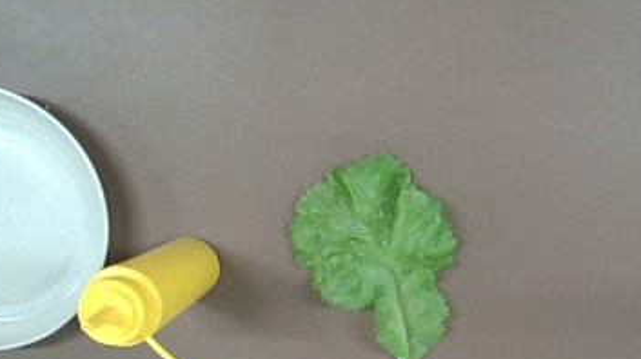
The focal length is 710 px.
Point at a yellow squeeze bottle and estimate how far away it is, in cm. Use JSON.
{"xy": [140, 294], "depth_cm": 39.8}
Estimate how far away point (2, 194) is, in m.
0.531
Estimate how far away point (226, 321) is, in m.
0.552
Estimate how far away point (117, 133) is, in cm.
52.8
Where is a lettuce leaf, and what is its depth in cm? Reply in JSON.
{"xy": [374, 240], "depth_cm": 52.7}
